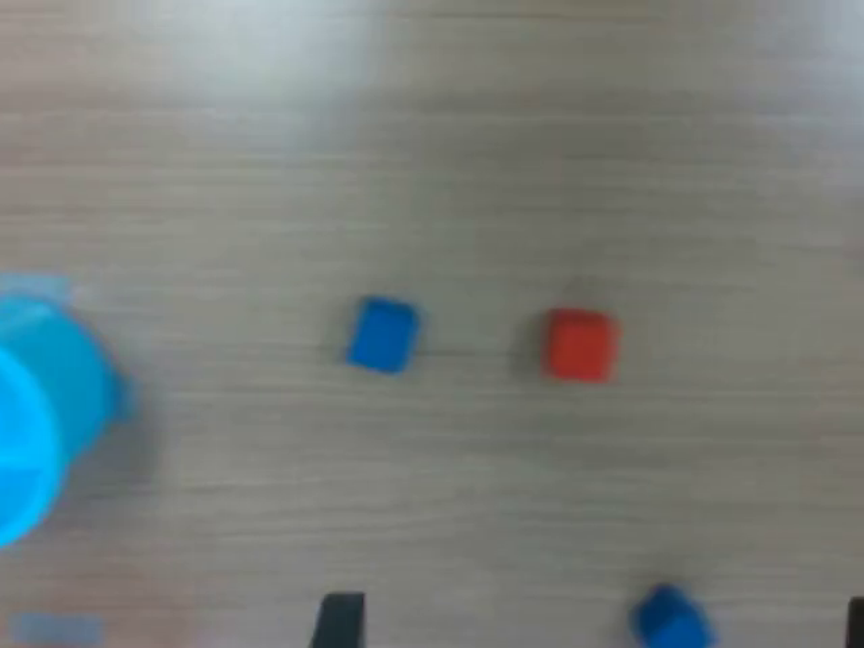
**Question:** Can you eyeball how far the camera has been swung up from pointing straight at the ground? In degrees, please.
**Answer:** About 15 degrees.

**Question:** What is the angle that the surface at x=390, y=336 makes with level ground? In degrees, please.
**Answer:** About 5 degrees.

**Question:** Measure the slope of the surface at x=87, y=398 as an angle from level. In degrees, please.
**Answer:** About 84 degrees.

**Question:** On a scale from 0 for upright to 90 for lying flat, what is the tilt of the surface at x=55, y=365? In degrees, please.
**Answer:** About 8 degrees.

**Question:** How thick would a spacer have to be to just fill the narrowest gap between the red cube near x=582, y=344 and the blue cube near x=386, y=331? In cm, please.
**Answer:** About 5.6 centimeters.

